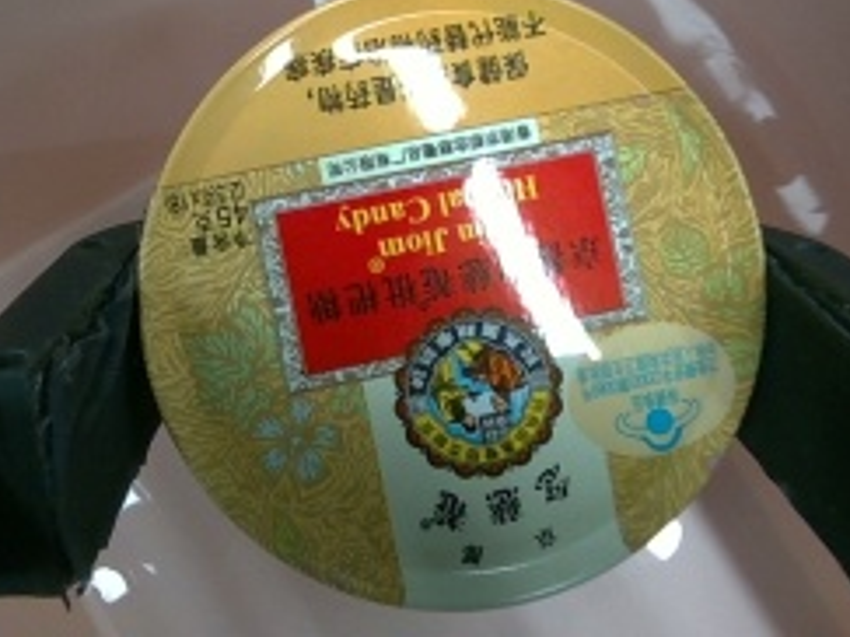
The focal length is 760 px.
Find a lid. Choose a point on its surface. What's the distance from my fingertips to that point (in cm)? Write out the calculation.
Where the fingertips would meet: pixel (433, 260), depth ~ 11.2 cm
Lid: pixel (452, 292), depth ~ 7.9 cm
Forward = object depth - fingertip depth = 7.9 - 11.2 = -3.3 cm
Right of the fingertips ~ -0.1 cm
Down from the fingertips ~ 0.1 cm
Distance = sqrt(forward**2 + right**2 + down**2) = sqrt((-3.3)**2 + (-0.1)**2 + 0.1**2) = 3.3 cm
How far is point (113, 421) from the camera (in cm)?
7.8
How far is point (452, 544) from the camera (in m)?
0.078
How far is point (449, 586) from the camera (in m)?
0.078
